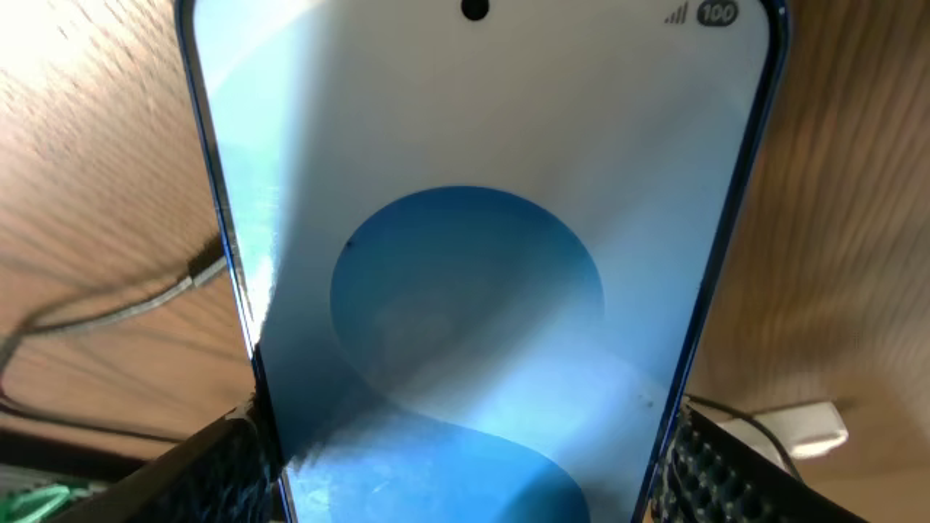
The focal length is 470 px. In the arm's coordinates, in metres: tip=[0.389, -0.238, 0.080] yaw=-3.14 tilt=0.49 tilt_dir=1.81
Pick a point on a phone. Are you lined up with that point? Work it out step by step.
Phone: pixel (480, 154)
Going straight down, the gripper lands at: (464, 429)
Gap right in the image: about 0.005 m
Gap up in the image: about 0.052 m
Image right, in the arm's axes = (cos(yaw), sin(yaw)) = (cos(-3.14), sin(-3.14)) = (-1.000, -0.002)
Image up, in the arm's axes = (-sin(yaw), cos(yaw)) = (0.002, -1.000)
Move = gap right * image right + gap up * image up = 0.005 * (-1.000, -0.002) + 0.052 * (0.002, -1.000) = (-0.005, -0.052) m
Target = tip + move = (0.389, -0.238) + (-0.005, -0.052) = (0.384, -0.290) m
Distance to move = sqrt((-0.005)^2 + (-0.052)^2) = 0.052 m
Lined up (within 0.02 m)? 0.052 >= 0.02, so no
